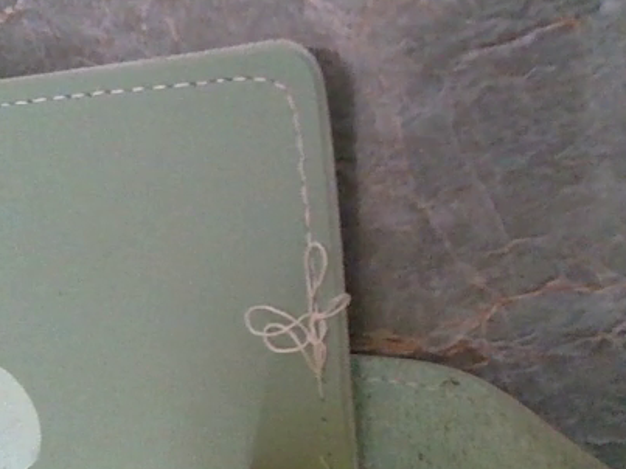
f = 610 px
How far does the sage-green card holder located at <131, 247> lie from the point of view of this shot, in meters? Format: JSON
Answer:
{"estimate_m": 0.084}
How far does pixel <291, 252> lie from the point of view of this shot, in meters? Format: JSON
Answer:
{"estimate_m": 0.078}
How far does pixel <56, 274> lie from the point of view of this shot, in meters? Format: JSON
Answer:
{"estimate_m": 0.089}
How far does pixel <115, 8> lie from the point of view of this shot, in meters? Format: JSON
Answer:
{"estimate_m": 0.083}
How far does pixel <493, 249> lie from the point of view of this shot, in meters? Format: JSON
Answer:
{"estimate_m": 0.076}
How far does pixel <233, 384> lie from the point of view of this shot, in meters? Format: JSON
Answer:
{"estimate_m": 0.085}
